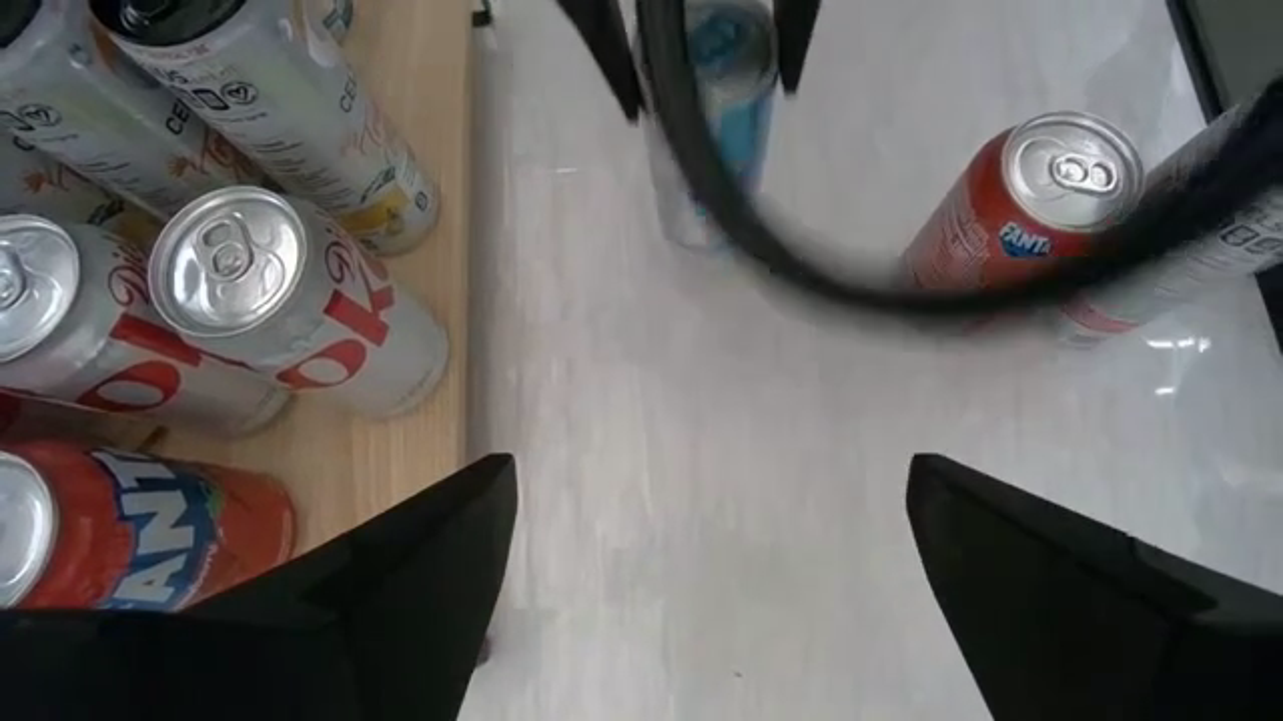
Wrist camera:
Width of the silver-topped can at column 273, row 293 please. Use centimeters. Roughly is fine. 6
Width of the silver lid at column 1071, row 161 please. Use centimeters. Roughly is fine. 5
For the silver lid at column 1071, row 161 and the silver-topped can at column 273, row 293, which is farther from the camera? silver lid
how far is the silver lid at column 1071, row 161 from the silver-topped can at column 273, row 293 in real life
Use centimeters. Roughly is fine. 30
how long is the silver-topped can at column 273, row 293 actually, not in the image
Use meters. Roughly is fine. 0.12
